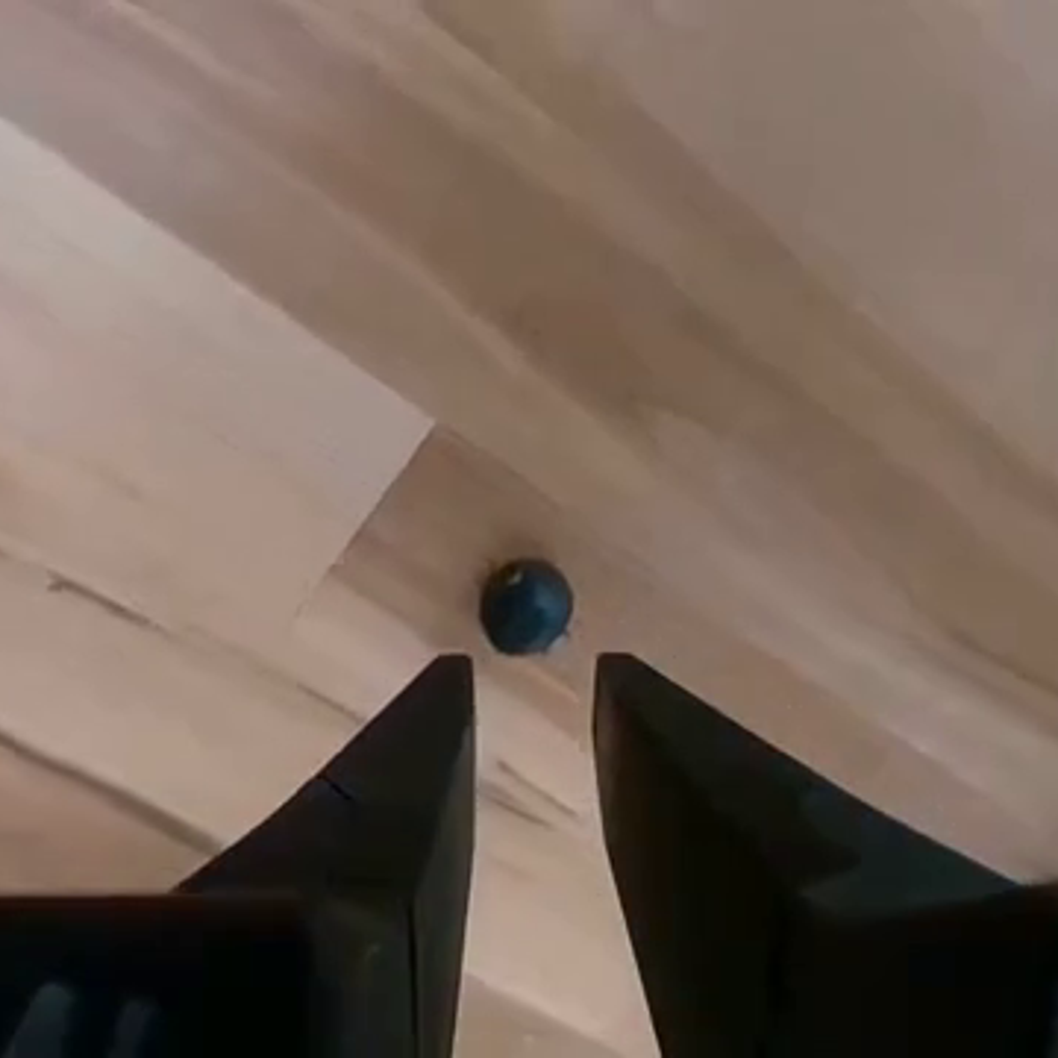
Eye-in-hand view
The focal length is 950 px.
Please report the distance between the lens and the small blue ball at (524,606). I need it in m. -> ~0.147 m
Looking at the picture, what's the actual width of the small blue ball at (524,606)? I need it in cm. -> ~1.4 cm
